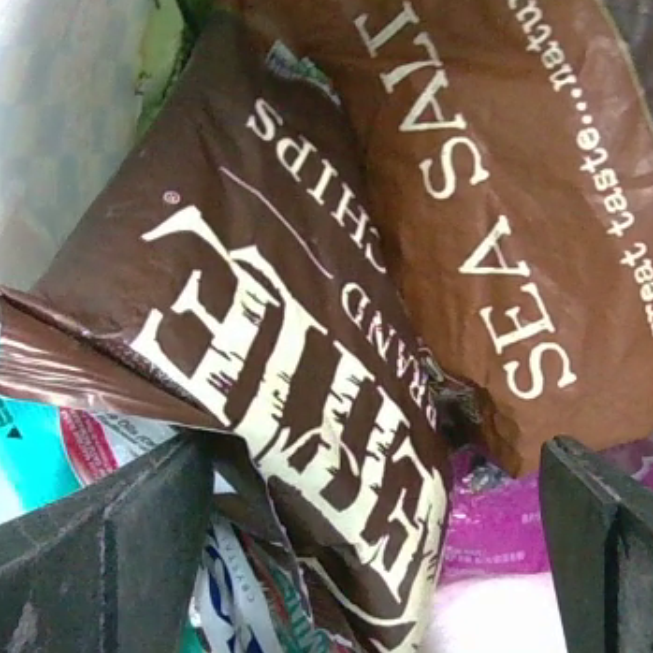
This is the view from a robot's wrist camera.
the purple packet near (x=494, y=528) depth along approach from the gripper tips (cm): 3.7
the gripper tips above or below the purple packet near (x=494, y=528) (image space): above
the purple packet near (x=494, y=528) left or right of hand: right
